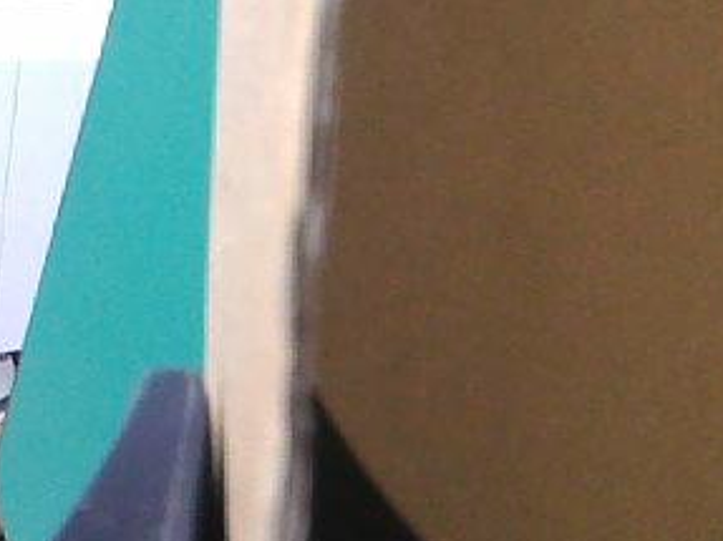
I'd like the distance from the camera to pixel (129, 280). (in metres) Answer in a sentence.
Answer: The camera sees pixel (129, 280) at a depth of 0.559 metres.
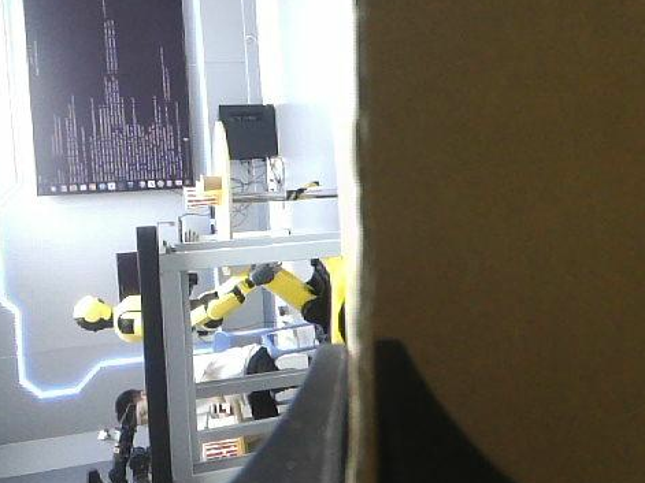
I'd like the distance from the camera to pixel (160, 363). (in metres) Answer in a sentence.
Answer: The camera sees pixel (160, 363) at a depth of 1.619 metres.
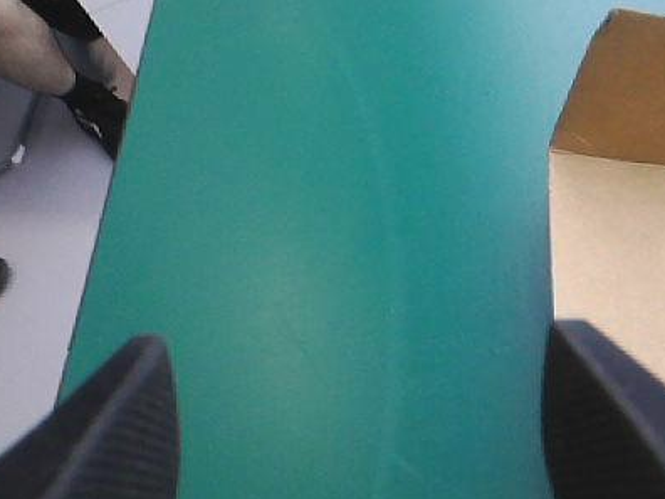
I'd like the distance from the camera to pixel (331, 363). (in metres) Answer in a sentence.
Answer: The camera sees pixel (331, 363) at a depth of 0.434 metres.
